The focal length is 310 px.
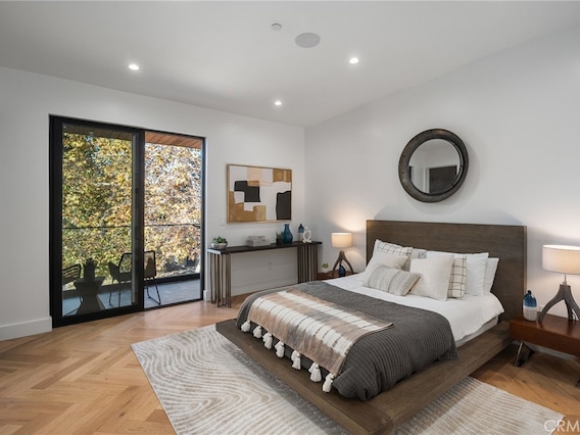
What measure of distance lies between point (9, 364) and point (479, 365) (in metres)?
3.97

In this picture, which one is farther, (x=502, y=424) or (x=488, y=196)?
(x=488, y=196)

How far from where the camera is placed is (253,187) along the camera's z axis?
5088mm

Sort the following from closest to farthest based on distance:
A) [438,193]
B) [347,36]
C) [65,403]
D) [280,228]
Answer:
[65,403], [347,36], [438,193], [280,228]

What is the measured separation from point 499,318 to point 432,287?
33.3 inches

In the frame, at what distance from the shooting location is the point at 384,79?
3.59 metres

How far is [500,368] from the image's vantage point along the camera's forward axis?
2.57 meters

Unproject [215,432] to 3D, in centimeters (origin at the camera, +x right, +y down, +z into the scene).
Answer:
(-45, 131, 190)

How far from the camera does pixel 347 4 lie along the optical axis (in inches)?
90.1

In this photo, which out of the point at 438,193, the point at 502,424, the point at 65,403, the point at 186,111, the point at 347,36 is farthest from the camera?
the point at 186,111

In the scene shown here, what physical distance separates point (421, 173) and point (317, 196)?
2054 millimetres

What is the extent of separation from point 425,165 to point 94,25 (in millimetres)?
3554

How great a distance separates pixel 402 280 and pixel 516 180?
4.87 ft

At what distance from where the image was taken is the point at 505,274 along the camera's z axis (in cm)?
294

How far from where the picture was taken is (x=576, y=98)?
101 inches

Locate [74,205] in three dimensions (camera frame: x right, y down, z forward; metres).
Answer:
(-2.59, -0.14, 3.79)

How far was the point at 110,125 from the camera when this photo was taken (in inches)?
157

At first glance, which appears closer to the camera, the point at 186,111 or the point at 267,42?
the point at 267,42

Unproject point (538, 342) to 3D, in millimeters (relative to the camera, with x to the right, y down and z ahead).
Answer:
(2015, 1012, 2417)

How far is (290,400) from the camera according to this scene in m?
2.18

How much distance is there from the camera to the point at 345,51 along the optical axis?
9.67 ft

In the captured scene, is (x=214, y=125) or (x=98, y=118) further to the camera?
(x=214, y=125)

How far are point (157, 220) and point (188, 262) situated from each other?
1005mm
